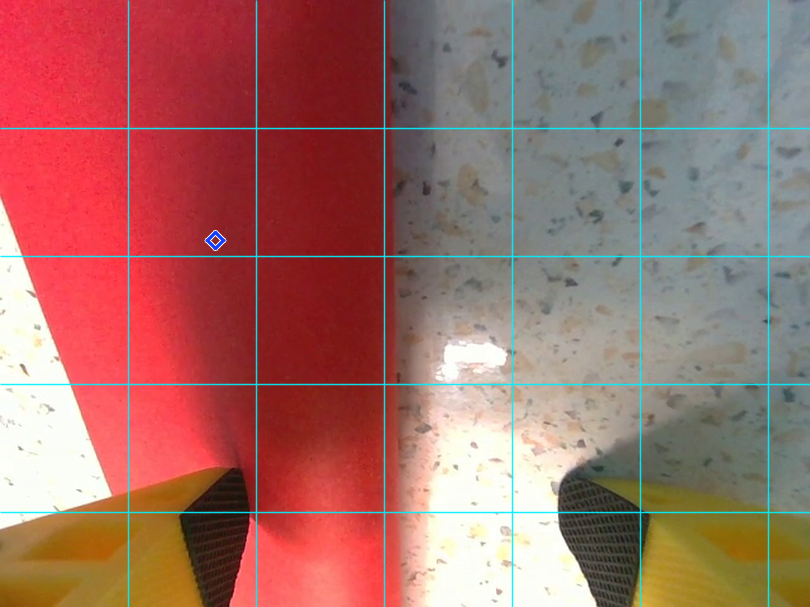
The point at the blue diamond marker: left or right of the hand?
left
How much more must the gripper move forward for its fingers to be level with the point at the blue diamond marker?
13 mm from the fingertips.
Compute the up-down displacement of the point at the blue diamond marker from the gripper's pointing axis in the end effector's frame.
It's 45 mm up.
